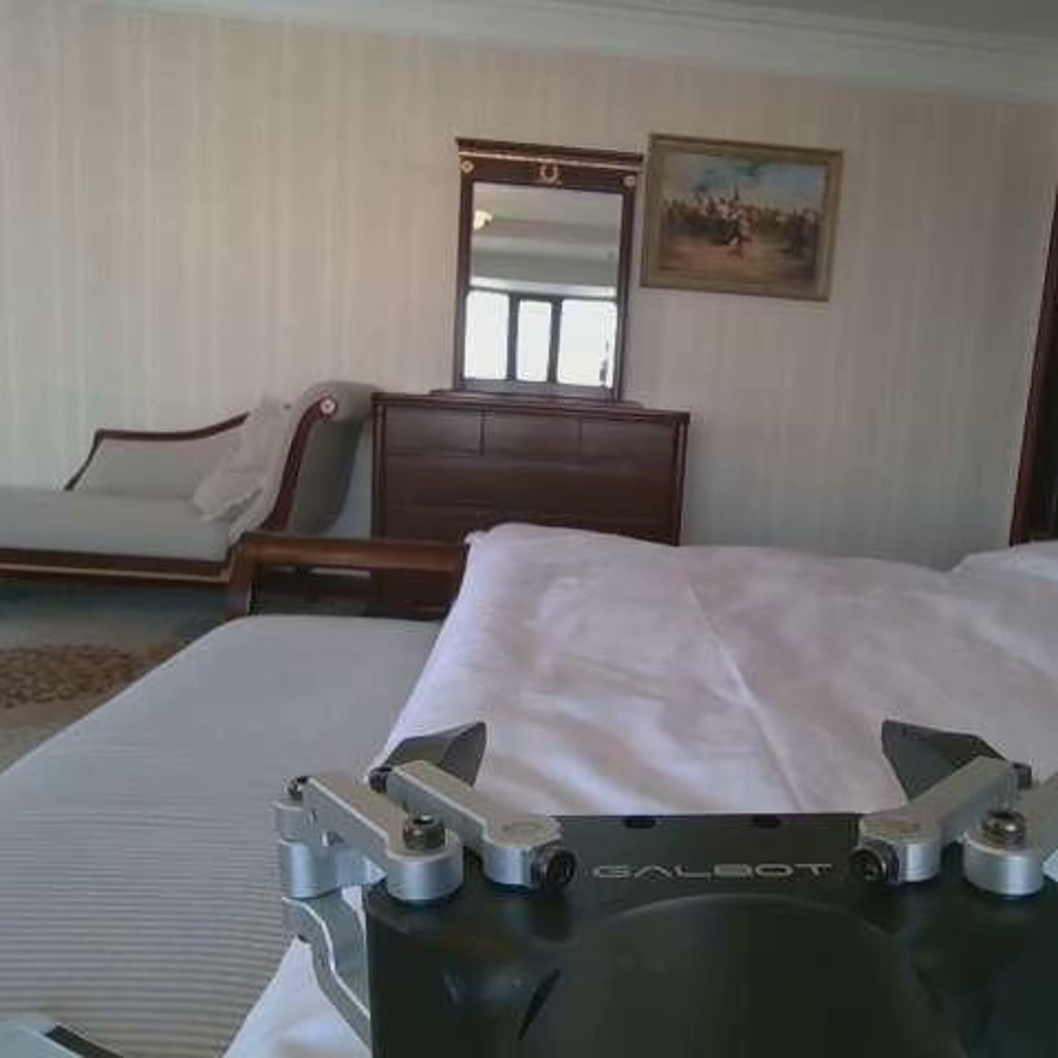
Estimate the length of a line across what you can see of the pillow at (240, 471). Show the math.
Actual span: about 50.2 cm
Opposite edges: (206, 519), (285, 410)
Apparent span = sqrt((285 - 206)^2 + (519 - 410)^2) = 135 px
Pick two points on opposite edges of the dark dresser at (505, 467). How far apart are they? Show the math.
Actual span: about 111.9 cm
Opposite edges: (376, 465), (683, 470)
Apparent span = sqrt((683 - 376)^2 + (470 - 465)^2) = 307 px
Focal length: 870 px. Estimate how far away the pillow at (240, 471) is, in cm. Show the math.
Depth = focal length * actual span / apparent span = 870 * 50.2 / 135 = 323.5 cm
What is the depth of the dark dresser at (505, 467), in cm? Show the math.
Depth = focal length * actual span / apparent span = 870 * 111.9 / 307 = 317.1 cm
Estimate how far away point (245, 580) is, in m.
1.697
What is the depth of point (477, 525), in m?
3.208
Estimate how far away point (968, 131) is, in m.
3.613
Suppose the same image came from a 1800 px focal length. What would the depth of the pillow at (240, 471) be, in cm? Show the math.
Depth = focal length * actual span / apparent span = 1800 * 50.2 / 135 = 669.3 cm
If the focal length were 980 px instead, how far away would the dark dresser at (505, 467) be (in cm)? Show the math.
Depth = focal length * actual span / apparent span = 980 * 111.9 / 307 = 357.2 cm
